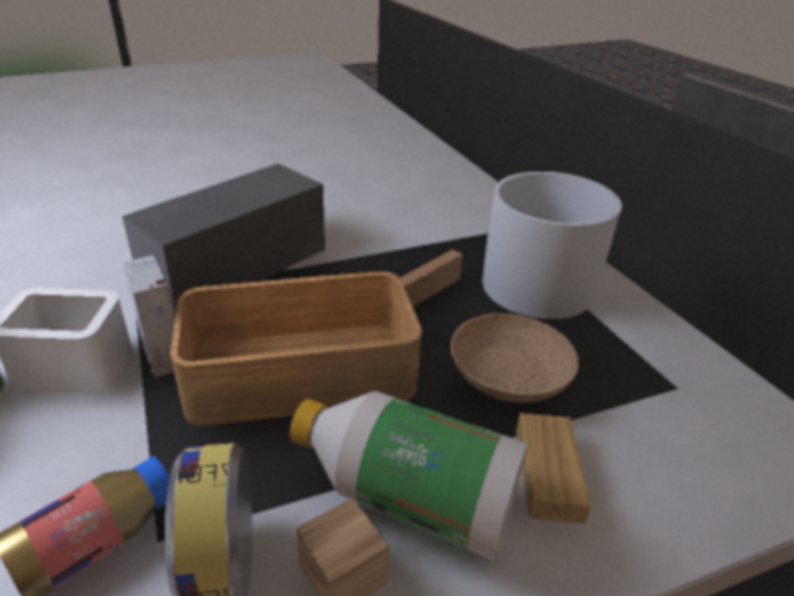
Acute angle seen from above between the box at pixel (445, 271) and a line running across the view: 46 deg
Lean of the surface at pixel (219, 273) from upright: 0 deg
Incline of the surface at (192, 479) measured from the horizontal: 4 deg
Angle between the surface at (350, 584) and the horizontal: 90 deg
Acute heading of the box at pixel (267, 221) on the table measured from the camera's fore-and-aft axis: 41 deg
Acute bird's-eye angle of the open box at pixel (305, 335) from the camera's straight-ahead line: 75 deg
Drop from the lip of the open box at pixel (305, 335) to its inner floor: 6 centimeters
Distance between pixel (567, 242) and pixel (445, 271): 12 centimeters
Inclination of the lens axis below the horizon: 35 deg
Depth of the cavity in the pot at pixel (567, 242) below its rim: 10 centimeters
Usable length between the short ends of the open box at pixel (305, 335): 17 centimeters
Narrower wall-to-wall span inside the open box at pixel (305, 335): 9 centimeters
